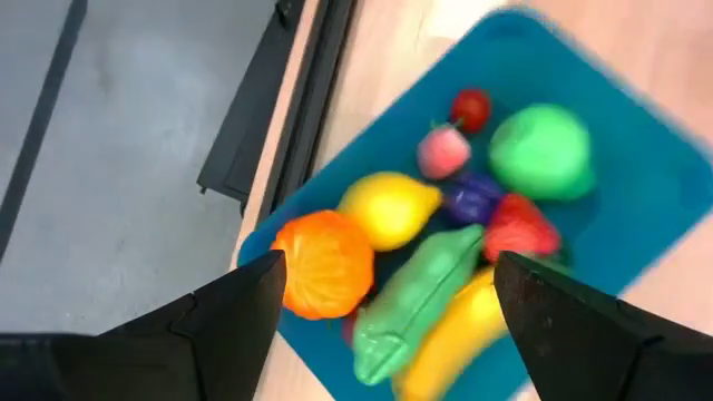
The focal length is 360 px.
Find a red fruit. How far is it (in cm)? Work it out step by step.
Position in the image: (520, 233)
Endpoints: (487, 230), (548, 222)
Size in the image = √((548 - 487)² + (230 - 222)²) = 62 px
Physical size ≈ 2.7 cm
Distance from the camera = focal length · physical size / size in the image = 360 · 2.7 / 62 = 15.7 cm
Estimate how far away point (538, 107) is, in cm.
18.0
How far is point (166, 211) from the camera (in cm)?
113.5
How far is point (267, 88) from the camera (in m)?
0.60
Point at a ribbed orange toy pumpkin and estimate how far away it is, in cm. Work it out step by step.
Position in the image: (323, 241)
Endpoints: (315, 213), (336, 317)
Size in the image = √((336 - 315)² + (317 - 213)²) = 106 px
Physical size ≈ 4.8 cm
Distance from the camera = focal length · physical size / size in the image = 360 · 4.8 / 106 = 16.3 cm
